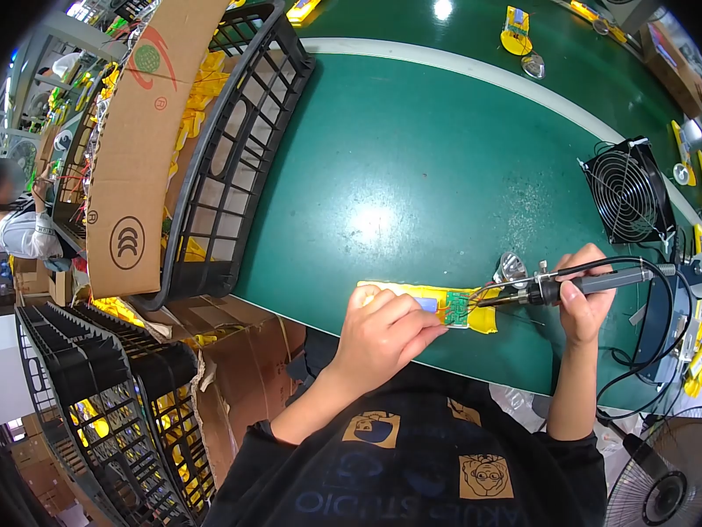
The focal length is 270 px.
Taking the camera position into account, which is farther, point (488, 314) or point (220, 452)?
point (220, 452)

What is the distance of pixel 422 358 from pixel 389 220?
0.171 m

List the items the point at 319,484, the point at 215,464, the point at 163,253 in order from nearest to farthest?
the point at 319,484
the point at 163,253
the point at 215,464

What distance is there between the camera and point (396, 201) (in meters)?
0.312

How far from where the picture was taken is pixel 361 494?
0.556 ft

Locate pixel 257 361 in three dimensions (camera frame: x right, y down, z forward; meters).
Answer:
(-0.224, 0.229, 0.584)

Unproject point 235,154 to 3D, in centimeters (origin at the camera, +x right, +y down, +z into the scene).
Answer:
(-13.2, -12.7, 27.1)

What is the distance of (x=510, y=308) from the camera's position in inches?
11.08

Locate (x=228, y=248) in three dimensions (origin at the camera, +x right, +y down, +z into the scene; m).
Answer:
(-0.168, -0.022, 0.345)

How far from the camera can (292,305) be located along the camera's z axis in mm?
345

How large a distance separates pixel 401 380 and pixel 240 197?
1.156ft

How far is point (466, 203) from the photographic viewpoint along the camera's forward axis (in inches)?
11.60

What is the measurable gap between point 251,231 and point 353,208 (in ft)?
0.470

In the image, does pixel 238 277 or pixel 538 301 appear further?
pixel 238 277

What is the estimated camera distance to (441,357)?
298 millimetres

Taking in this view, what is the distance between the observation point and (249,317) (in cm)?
63.7

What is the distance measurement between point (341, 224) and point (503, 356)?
26.2 centimetres

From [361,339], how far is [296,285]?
0.435 ft

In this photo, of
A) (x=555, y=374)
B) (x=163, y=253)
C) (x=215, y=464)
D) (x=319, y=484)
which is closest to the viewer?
(x=319, y=484)

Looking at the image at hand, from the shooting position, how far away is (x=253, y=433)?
306 millimetres

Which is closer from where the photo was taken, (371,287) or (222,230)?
(371,287)

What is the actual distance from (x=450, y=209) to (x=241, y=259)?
275mm

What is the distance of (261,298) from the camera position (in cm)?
35.1
